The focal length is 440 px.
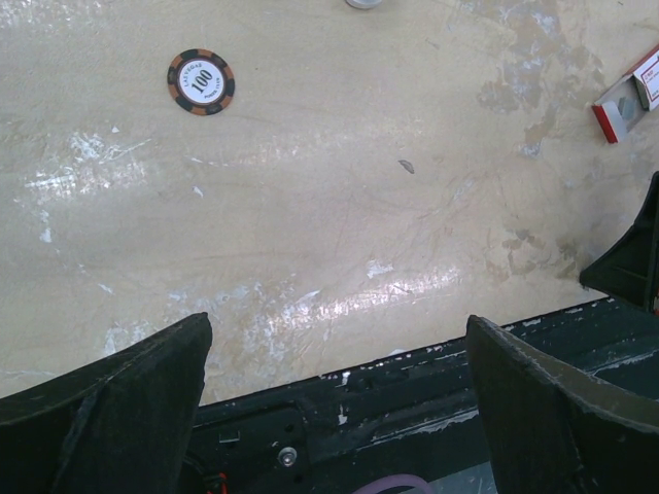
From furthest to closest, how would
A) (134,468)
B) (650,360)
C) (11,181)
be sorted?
(650,360) → (11,181) → (134,468)

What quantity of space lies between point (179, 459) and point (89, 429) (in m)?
0.047

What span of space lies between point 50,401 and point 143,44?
253mm

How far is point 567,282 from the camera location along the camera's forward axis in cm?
37.3

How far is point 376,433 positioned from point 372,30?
0.296 metres

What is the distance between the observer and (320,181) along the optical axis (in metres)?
0.310

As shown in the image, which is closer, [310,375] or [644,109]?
[310,375]

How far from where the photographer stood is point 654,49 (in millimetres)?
368

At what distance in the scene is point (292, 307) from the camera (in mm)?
314

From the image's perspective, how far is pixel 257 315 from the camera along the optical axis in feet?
1.012

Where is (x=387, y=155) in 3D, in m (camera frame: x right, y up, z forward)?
(0.043, 0.066, 0.319)

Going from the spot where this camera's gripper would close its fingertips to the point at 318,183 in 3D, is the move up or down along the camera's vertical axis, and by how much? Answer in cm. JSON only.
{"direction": "up", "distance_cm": 6.9}

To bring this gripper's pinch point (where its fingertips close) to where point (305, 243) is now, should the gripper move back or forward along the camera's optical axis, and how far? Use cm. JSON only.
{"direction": "forward", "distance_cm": 16.3}

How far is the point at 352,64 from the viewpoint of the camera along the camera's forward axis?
12.07 inches

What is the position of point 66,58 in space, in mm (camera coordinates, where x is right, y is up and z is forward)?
(-151, 109, 265)

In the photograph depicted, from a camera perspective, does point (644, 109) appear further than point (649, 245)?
Yes

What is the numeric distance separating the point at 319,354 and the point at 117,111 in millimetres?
205

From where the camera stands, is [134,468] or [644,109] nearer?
[134,468]

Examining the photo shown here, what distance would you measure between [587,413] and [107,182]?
0.281m

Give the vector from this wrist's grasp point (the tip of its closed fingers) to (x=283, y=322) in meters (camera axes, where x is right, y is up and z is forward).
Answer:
(-0.035, -0.028, 0.166)

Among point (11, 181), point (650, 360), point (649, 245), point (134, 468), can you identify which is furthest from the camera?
point (650, 360)

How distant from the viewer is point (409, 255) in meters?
0.332

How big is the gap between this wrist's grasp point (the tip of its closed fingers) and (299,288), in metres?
0.167

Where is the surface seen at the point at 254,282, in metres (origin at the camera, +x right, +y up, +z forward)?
(-0.050, -0.024, 0.306)

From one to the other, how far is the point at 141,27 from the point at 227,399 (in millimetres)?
244

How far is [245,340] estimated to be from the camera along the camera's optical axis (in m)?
0.308

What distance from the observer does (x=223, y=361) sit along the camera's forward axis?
0.306 metres
